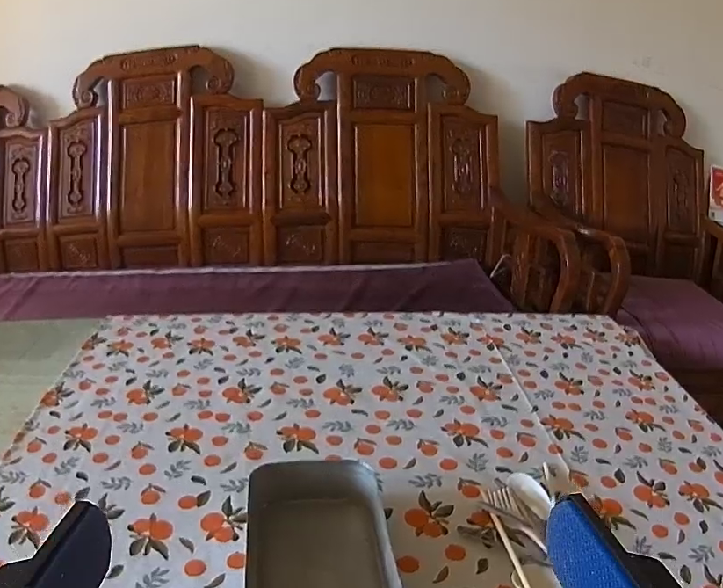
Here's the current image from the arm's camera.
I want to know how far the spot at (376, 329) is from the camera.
36.6 inches, roughly.
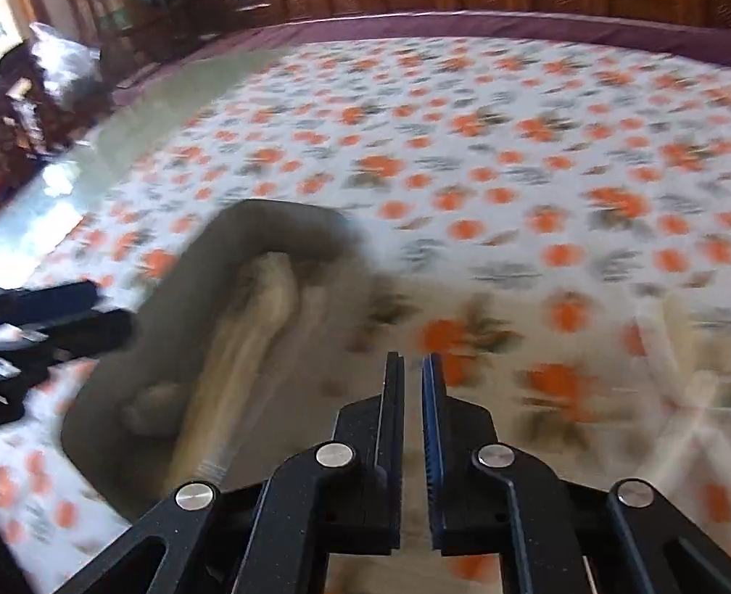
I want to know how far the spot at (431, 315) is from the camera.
10.5 inches, roughly.
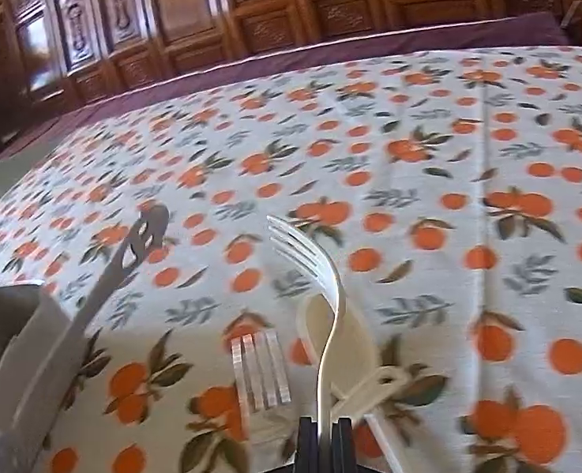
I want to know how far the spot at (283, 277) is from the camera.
12.0 inches, roughly.
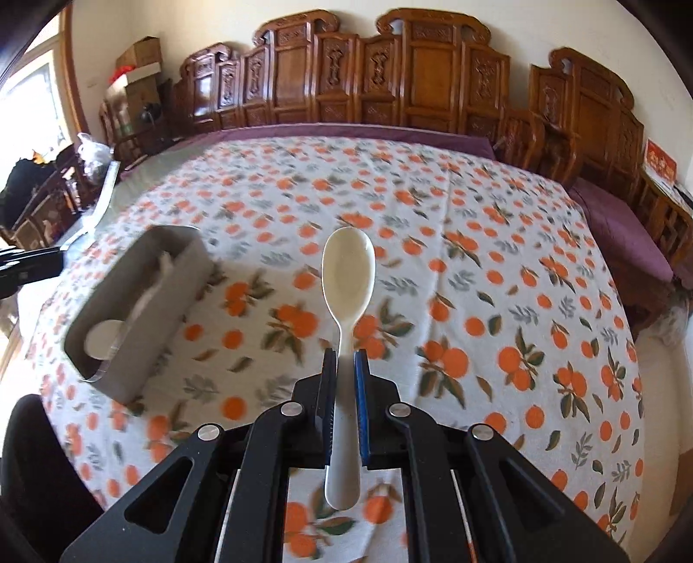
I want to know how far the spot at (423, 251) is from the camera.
11.7 inches, roughly.
